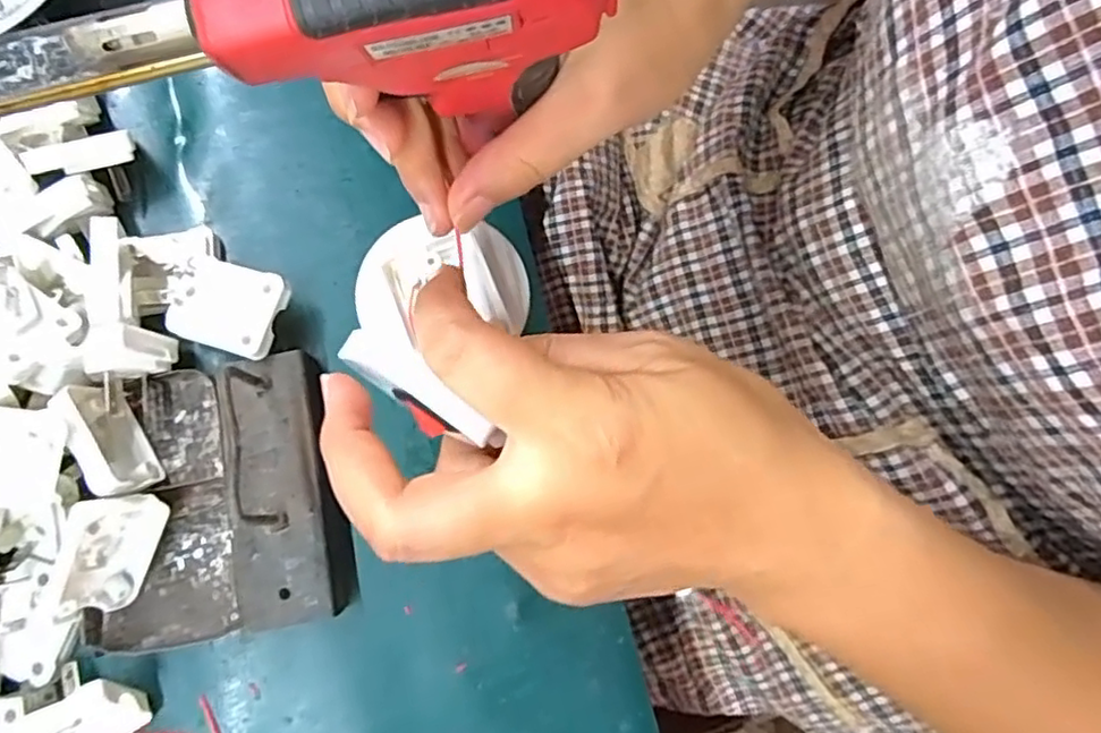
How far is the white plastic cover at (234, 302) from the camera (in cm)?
31.7
